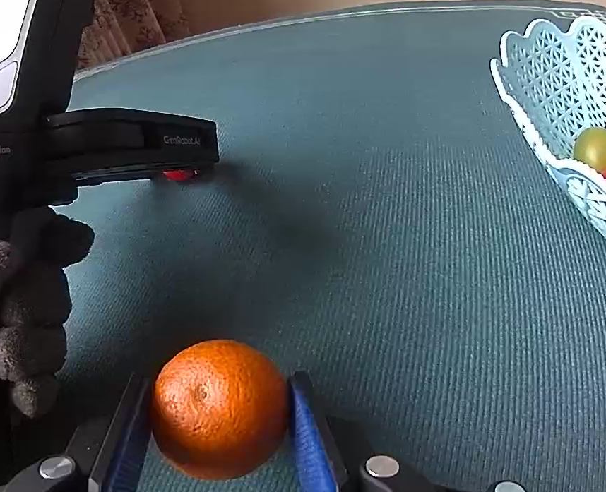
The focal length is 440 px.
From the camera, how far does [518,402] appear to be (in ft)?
0.429

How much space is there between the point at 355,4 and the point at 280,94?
1.183m

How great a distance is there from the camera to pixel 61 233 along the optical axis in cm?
14.7

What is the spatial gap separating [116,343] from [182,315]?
33 millimetres

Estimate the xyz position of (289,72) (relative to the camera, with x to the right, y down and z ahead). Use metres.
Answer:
(-0.007, -0.148, 0.352)

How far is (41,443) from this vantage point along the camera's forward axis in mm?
145

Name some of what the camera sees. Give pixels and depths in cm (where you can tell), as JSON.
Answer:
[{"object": "light blue lattice basket", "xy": [569, 90], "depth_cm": 21.3}, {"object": "tomato", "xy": [180, 174]}]

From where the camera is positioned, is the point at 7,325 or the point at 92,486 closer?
the point at 92,486

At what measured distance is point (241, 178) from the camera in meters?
0.250

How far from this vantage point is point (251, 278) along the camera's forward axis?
0.194 m

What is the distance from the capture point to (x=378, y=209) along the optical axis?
21.1cm

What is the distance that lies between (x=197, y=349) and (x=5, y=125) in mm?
87

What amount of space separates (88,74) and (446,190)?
52.9cm

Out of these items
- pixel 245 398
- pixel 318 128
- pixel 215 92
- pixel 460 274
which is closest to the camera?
pixel 245 398

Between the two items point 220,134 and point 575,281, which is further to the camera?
point 220,134

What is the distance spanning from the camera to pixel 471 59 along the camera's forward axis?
12.45 inches

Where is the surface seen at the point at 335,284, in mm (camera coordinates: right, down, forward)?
(14, 16, 183)

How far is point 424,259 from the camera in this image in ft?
0.603
